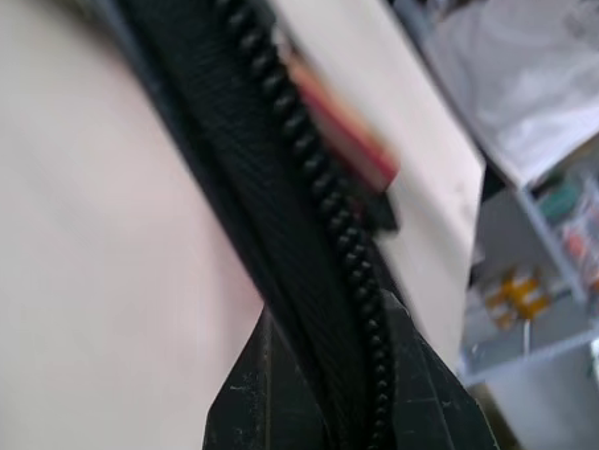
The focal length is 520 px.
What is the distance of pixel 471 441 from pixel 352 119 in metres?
0.253

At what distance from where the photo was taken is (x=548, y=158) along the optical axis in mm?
988

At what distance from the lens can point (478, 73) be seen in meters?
0.975

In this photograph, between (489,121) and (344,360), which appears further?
(489,121)

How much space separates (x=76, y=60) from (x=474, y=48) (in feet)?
3.032

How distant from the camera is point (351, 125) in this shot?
29.2 centimetres

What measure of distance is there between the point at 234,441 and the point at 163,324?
0.105m

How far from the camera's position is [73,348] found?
0.129 meters

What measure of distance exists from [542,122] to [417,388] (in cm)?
100.4

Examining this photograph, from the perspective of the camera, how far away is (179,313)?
16.5cm

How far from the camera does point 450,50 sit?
0.992m

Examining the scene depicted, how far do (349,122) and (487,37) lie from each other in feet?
2.593

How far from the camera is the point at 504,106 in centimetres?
96.1

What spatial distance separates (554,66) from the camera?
0.937 meters

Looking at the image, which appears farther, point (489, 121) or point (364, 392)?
point (489, 121)

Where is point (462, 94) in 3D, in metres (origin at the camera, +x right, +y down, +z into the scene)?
(0.298, -0.239, 0.989)

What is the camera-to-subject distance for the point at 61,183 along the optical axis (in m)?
0.151

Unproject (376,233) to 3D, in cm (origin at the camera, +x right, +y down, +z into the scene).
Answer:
(4.4, 0.5, 30.9)

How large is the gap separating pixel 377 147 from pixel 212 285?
155 millimetres

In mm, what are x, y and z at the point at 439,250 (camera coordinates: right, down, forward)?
(107, 20, 404)
